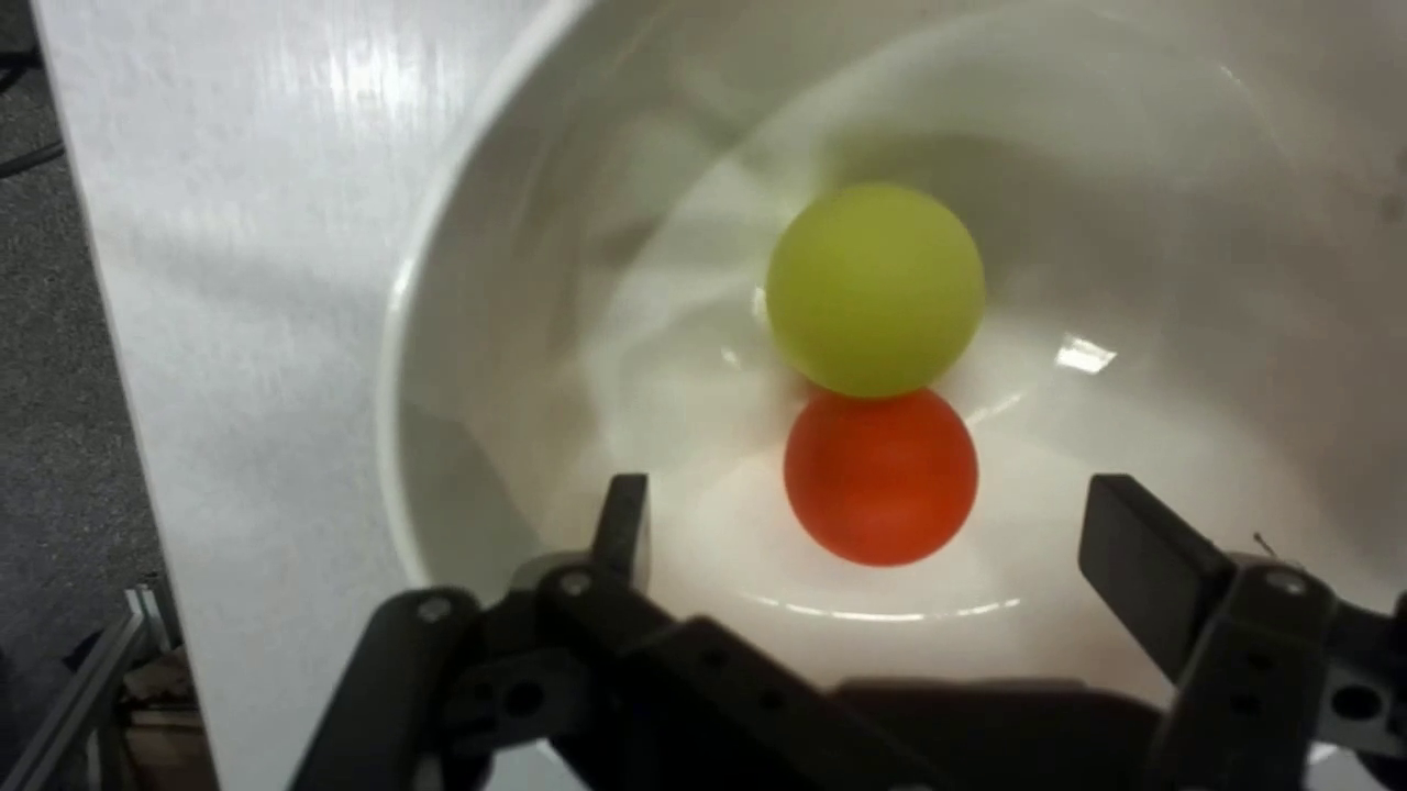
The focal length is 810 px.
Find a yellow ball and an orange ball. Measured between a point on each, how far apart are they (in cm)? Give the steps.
Yellow ball: pixel (876, 292), depth ≈ 12.8 cm
Orange ball: pixel (882, 454), depth ≈ 15.5 cm
Difference across the image ≈ 2.8 cm
Depth difference = 15.5 - 12.8 = 2.7 cm
Straight-line distance = √(difference across the image² + depth difference²) = √(2.8² + 2.7²) = 3.9 cm
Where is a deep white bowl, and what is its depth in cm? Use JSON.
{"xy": [1155, 141], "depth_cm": 13.5}
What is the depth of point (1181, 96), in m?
0.128
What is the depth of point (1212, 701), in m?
0.085
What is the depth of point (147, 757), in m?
1.221
